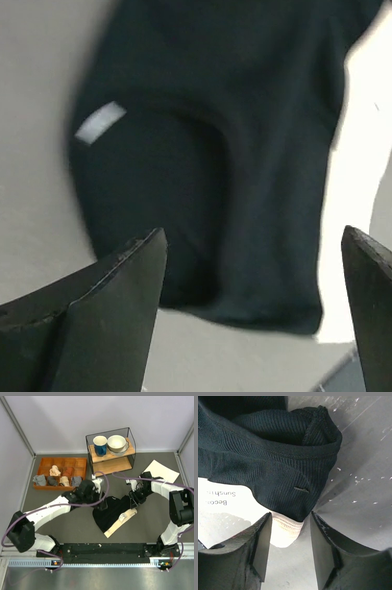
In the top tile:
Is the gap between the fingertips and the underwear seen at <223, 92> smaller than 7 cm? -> Nope
